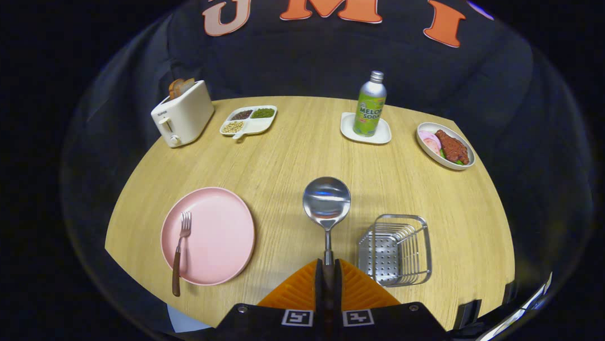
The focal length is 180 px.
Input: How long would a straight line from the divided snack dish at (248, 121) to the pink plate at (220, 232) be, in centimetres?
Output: 36.5 cm
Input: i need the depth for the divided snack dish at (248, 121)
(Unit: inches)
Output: 20.1 in
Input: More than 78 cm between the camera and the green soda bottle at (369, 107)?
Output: no
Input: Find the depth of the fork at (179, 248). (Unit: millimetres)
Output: 254 mm
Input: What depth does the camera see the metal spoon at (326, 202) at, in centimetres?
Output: 15.7 cm
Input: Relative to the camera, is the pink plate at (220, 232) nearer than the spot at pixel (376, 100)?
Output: yes
